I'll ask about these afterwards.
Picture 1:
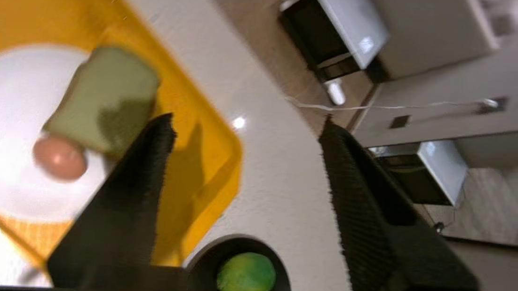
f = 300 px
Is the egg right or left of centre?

left

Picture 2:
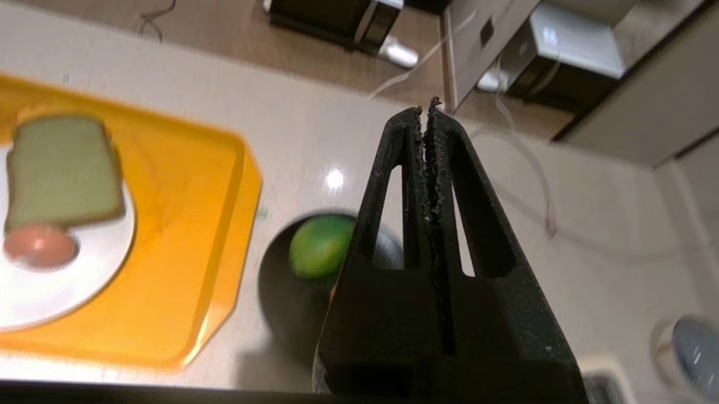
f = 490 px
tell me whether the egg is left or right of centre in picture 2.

left

